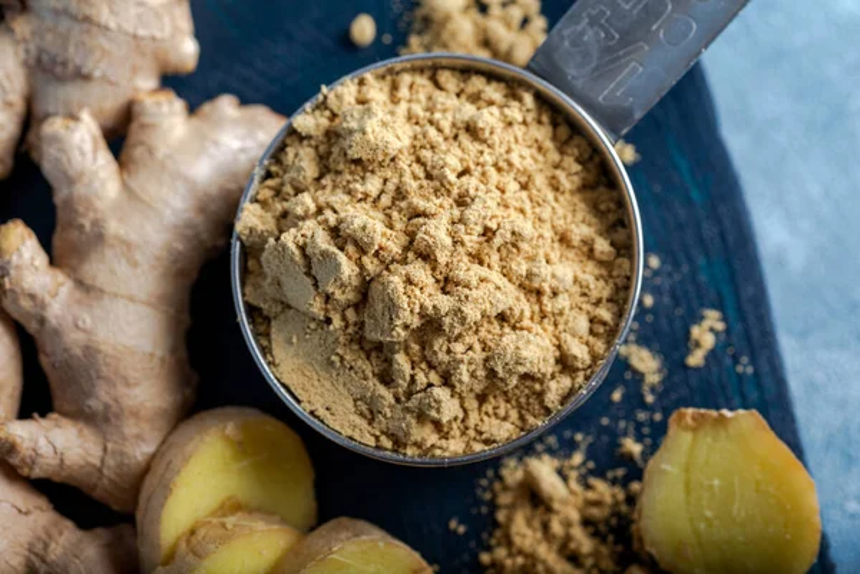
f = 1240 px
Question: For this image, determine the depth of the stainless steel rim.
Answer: 0.179 metres

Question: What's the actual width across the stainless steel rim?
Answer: 0.060 metres

